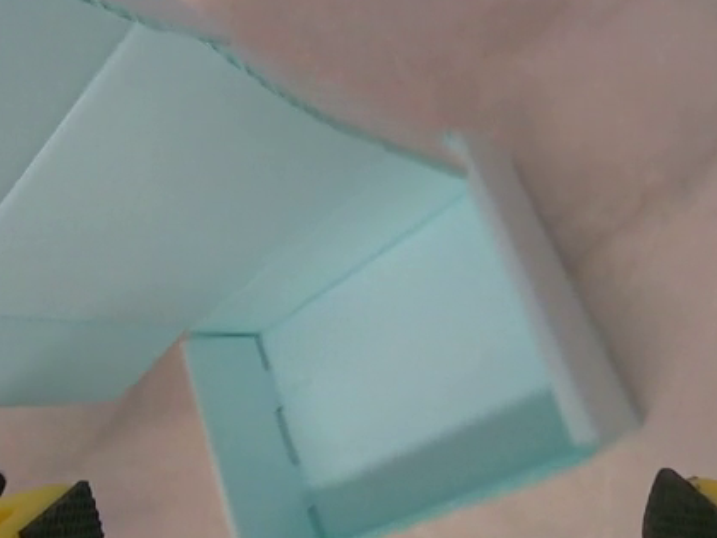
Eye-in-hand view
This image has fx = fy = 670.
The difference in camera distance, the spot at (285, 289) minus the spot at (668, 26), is 7.0 cm.
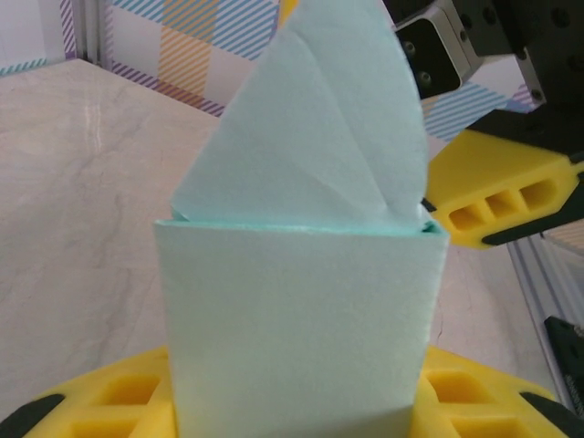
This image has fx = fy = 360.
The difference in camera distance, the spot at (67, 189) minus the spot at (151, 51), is -25.5 cm.
